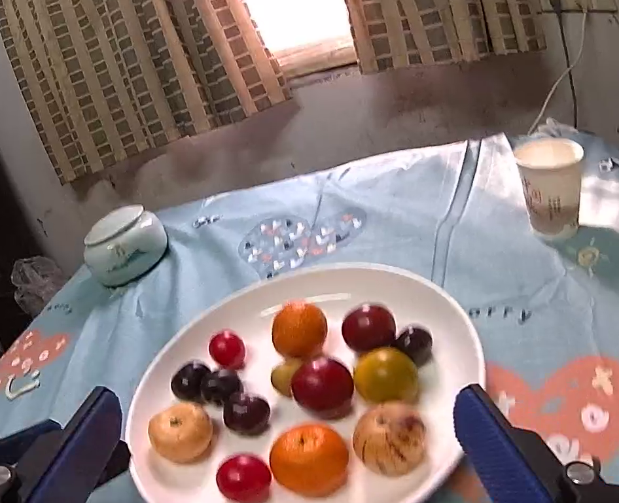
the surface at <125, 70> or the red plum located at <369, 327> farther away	The surface at <125, 70>.
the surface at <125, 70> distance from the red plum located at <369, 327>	41.4 inches.
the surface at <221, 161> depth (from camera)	47.2 inches.
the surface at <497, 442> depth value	3.2 inches.
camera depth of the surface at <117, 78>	41.9 inches.
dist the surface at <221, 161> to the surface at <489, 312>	41.1 inches.
